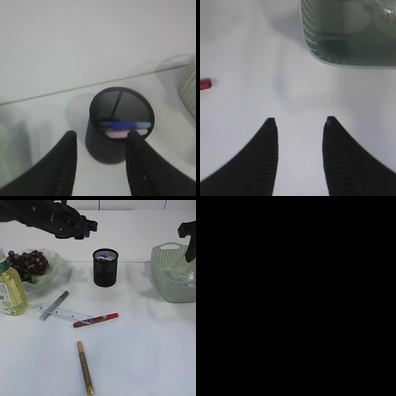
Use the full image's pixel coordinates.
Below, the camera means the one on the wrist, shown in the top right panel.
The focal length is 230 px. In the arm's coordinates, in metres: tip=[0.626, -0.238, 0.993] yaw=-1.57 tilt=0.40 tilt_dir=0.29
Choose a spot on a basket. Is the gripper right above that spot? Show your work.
Basket: at (374, 19)
Going straight down, the gripper lands at: (313, 88)
Gap right in the picture ≈ 0.081 m
Gap up in the picture ≈ 0.094 m
Picture right, in the arm's axes = (cos(yaw), sin(yaw)) = (cos(-1.57), sin(-1.57)) = (0.001, -1.000)
Picture up, in the arm's axes = (-sin(yaw), cos(yaw)) = (1.000, 0.001)
Move = gap right · picture right + gap up · picture up = 0.081 · (0.001, -1.000) + 0.094 · (1.000, 0.001) = (0.094, -0.081) m
Goal = tip + move = (0.626, -0.238) + (0.094, -0.081) = (0.720, -0.319) m
Distance to move = √(0.094² + (-0.081)²) = 0.124 m
Lined up (within 0.02 m)? 0.124 ≥ 0.02, so no
